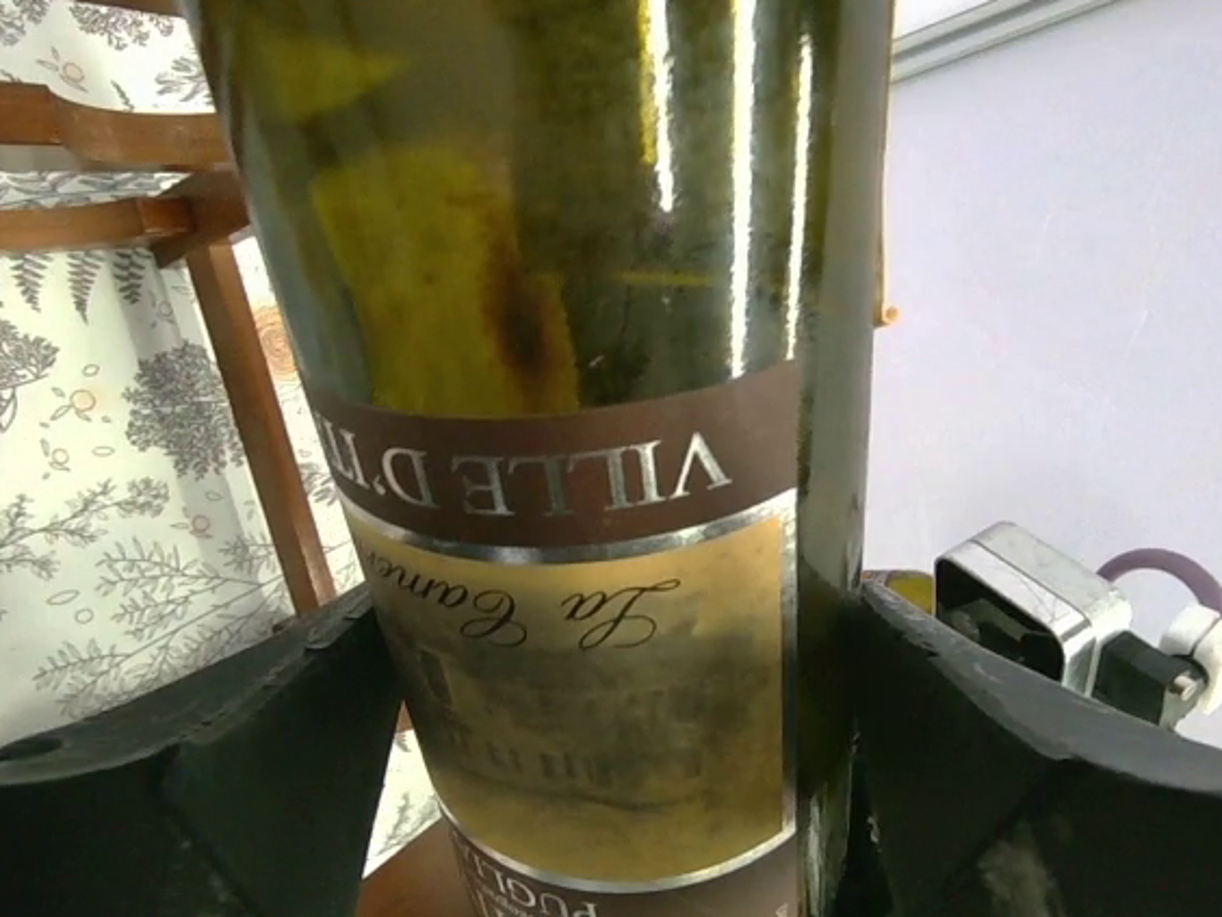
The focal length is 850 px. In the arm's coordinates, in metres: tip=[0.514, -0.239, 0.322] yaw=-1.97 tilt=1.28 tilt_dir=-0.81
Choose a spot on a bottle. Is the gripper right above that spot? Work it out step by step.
Bottle: pixel (566, 191)
Going straight down, the gripper lands at: (6, 622)
Error right in the picture ≈ -0.069 m (measured parallel to the ground, though from here the point appears right of the landing spot)
Error up in the picture ≈ 0.028 m
Picture right, in the arm's axes = (cos(yaw), sin(yaw)) = (cos(-1.97), sin(-1.97)) = (-0.389, -0.921)
Picture up, in the arm's axes = (-sin(yaw), cos(yaw)) = (0.921, -0.389)
Move = error right × picture right + error up × picture up = -0.069 × (-0.389, -0.921) + 0.028 × (0.921, -0.389) = (0.053, 0.053) m
Goal = tip + move = (0.514, -0.239) + (0.053, 0.053) = (0.567, -0.186) m
Distance to move = √(0.053² + 0.053²) = 0.075 m
Lined up (within 0.02 m)? 0.075 ≥ 0.02, so no
